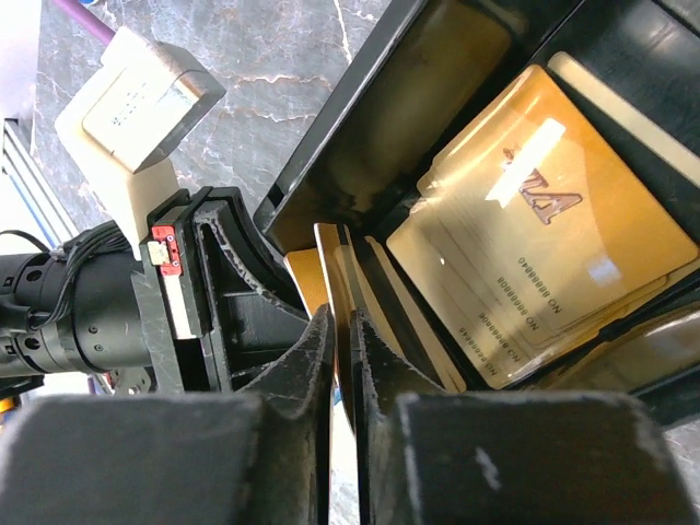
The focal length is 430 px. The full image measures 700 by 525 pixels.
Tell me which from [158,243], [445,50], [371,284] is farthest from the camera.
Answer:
[371,284]

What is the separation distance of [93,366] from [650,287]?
22.5 cm

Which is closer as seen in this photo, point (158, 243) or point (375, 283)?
point (158, 243)

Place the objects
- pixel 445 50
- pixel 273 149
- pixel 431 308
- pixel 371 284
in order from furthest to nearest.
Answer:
pixel 273 149 → pixel 431 308 → pixel 371 284 → pixel 445 50

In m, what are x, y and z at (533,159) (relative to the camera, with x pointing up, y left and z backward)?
(0.041, -0.072, -0.166)

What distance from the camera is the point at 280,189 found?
0.15 metres

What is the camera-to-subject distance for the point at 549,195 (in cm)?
16.5

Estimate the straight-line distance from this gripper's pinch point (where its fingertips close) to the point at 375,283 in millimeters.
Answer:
45

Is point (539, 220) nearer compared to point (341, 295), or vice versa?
point (341, 295)

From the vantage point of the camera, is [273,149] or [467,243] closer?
[467,243]

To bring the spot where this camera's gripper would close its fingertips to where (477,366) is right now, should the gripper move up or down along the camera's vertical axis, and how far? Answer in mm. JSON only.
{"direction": "down", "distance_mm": 29}

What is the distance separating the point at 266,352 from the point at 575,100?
0.548ft

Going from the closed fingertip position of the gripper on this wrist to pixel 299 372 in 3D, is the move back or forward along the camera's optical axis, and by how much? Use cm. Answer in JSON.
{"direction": "back", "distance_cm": 6.1}

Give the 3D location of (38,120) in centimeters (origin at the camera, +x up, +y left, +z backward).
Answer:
(16.1, 34.7, -47.5)

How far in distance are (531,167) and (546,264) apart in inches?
1.52

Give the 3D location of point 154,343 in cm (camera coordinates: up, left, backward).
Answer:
(-3.2, 7.7, -17.1)

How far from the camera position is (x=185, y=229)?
160mm

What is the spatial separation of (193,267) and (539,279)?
138mm

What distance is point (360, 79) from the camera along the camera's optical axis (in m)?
0.13

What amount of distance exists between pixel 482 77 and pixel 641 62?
5.1 centimetres

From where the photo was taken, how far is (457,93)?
0.518 ft

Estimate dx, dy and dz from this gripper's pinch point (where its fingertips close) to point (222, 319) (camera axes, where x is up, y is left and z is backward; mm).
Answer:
(-6, 52, -35)

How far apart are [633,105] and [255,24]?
0.666 ft

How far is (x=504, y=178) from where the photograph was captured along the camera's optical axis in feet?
0.57

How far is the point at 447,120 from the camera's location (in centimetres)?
17.0

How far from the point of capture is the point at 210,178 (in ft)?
0.99

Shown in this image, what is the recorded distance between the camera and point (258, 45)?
25.1 centimetres
